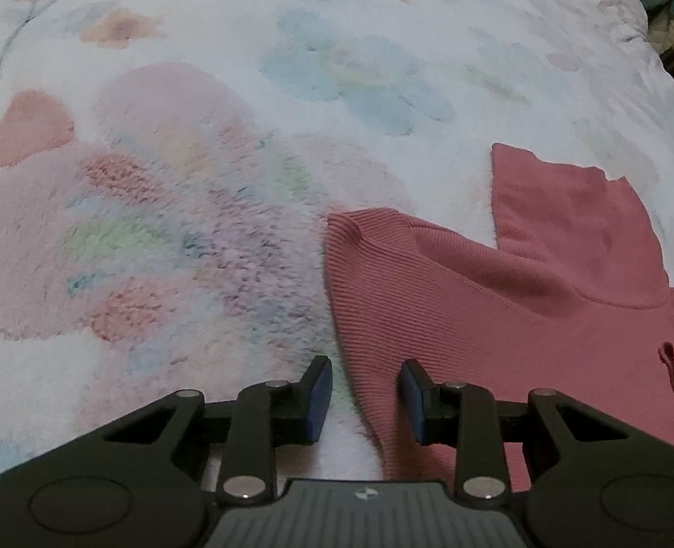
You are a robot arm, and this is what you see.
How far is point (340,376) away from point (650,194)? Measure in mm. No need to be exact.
420

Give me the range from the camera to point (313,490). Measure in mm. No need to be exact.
61

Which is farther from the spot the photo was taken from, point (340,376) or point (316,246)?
point (316,246)

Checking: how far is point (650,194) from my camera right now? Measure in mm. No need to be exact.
349

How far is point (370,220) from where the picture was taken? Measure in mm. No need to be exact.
195

